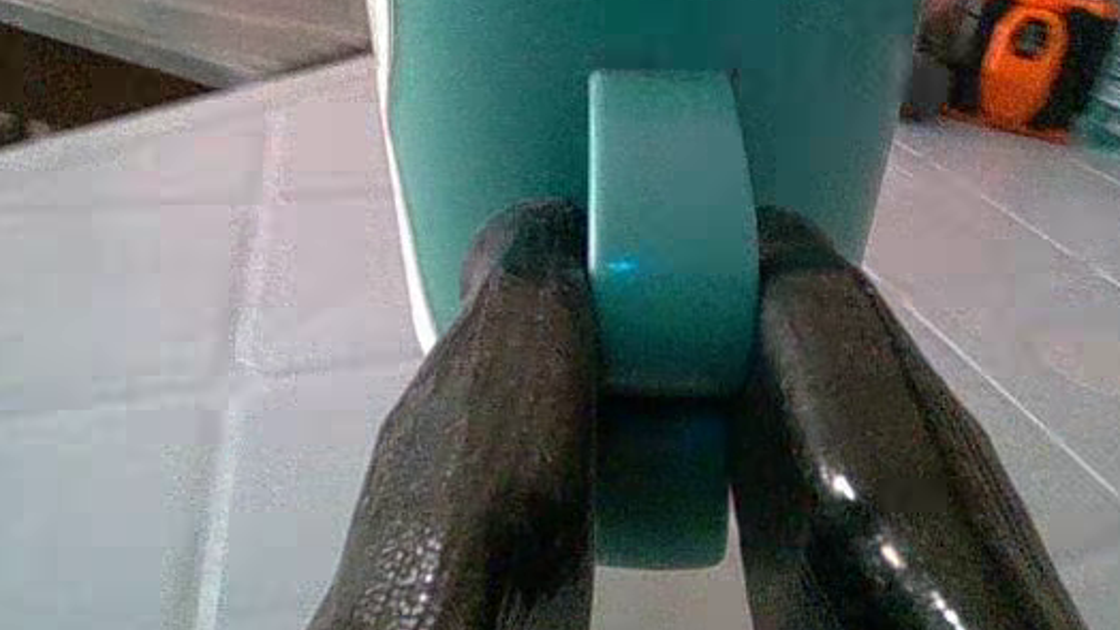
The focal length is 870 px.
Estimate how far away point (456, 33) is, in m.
0.101
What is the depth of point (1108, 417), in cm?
25.0
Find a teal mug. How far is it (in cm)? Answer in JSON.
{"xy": [659, 33], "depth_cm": 9.1}
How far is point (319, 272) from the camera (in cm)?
26.2
